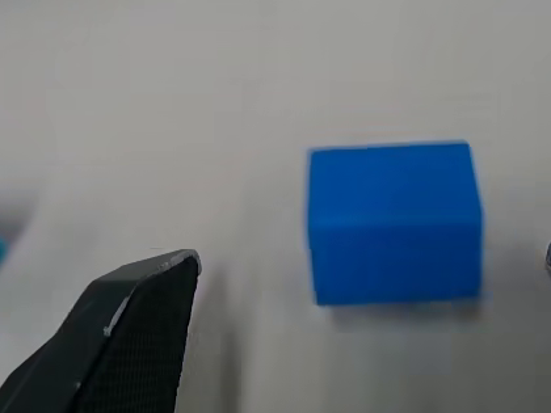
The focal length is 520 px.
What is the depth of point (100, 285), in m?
0.074
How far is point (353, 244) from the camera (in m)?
0.089
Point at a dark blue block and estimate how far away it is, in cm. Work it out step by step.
Pixel: (392, 240)
Edge pixels: (307, 228), (482, 220)
Size in pixels = √((482 − 307)² + (228 − 220)²) = 175 px
True size ≈ 2.9 cm
Depth = focal length × true size / size in pixels = 520 × 2.9 / 175 = 8.6 cm
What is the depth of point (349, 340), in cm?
10.2
